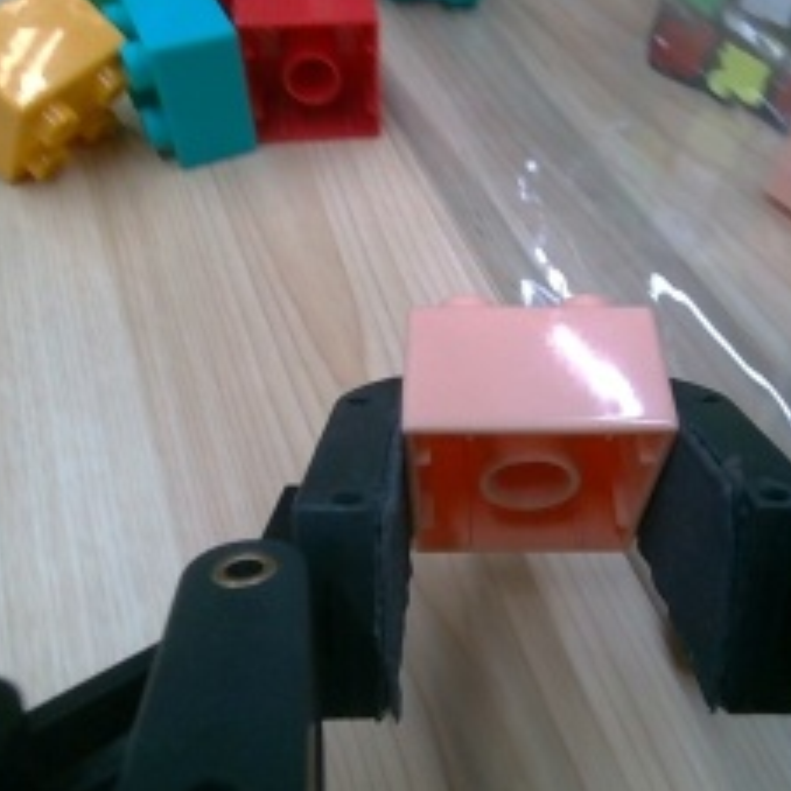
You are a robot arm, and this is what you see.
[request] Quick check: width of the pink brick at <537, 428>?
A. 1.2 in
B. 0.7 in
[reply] A
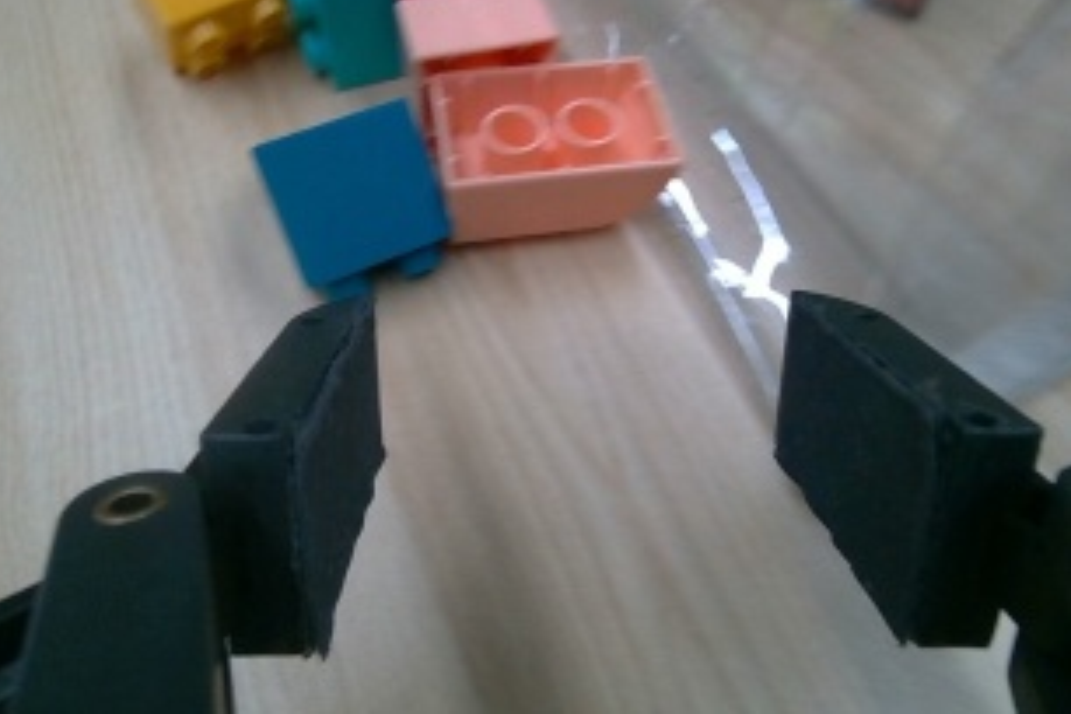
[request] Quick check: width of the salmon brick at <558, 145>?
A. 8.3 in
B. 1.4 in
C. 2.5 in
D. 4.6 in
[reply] B
